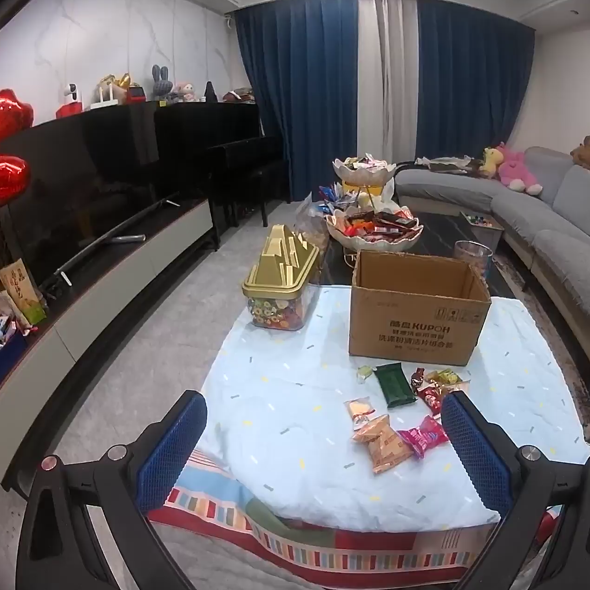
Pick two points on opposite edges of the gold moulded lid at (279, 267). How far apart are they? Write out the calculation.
Physical span: about 10.2 cm
Edges: (259, 257), (305, 281)
Apparent span = sqrt((305 - 259)^2 + (281 - 257)^2) = 52 px
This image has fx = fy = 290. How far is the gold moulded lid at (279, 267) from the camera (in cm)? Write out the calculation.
Depth = focal length * physical span / apparent span = 290 * 10.2 / 52 = 56.9 cm
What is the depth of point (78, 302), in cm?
80.6
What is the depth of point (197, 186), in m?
1.686
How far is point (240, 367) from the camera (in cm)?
51.0
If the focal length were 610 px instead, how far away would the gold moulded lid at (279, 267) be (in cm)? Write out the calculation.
Depth = focal length * physical span / apparent span = 610 * 10.2 / 52 = 119.7 cm
